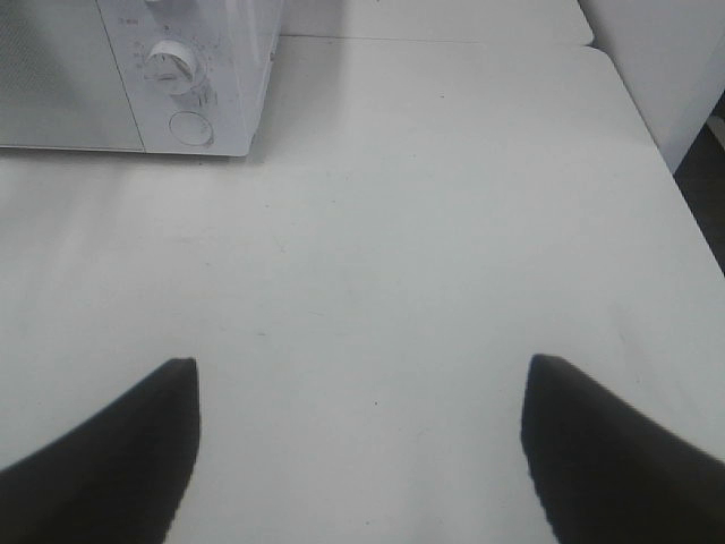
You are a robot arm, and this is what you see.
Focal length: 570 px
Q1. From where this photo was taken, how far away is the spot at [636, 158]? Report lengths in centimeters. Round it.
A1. 56 centimeters.

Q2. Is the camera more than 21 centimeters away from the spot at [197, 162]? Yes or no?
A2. Yes.

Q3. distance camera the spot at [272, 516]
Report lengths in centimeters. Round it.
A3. 33 centimeters.

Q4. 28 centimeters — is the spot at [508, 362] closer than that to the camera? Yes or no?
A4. No.

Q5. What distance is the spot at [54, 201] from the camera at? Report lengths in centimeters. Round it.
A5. 49 centimeters.

